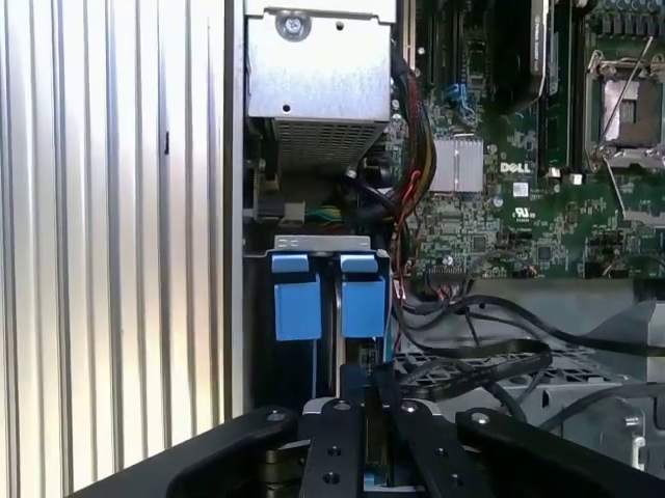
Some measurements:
From the camera's point of view, how much farther is the spot at pixel [267, 169] than the spot at pixel [390, 22]? Use cm.
Answer:
2.9 cm
Relative to the camera, is the spot at pixel [260, 221] farther off than the spot at pixel [374, 186]? True or false?
Answer:
False
From the camera's point of view, is the spot at pixel [477, 334] or the disk at [343, 301] farther away?
Answer:
The spot at pixel [477, 334]
Estimate the distance from the camera to the spot at pixel [468, 284]. Use cm.
Answer:
34.4 cm
